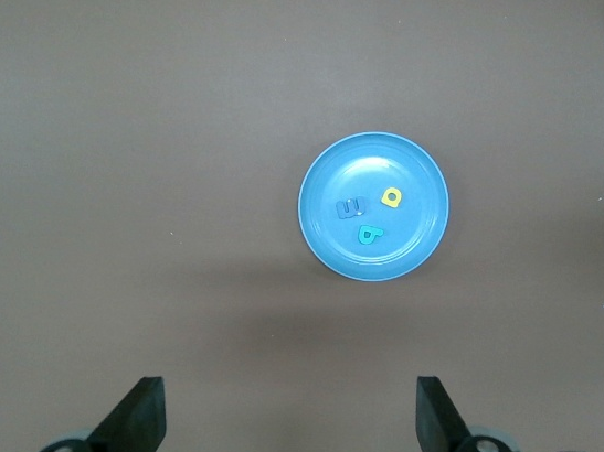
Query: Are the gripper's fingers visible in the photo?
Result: Yes, two dark gripper fingers show at the bottom edge.
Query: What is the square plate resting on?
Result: The plate is round, not square, and it rests on a plain grey-brown surface.
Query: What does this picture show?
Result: A round blue plate holding three small letter-shaped pieces sits on a plain grey-brown surface, with two dark gripper fingers at the bottom edge.
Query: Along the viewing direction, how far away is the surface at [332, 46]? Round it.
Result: About 22 in
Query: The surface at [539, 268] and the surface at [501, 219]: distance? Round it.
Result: About 4 in
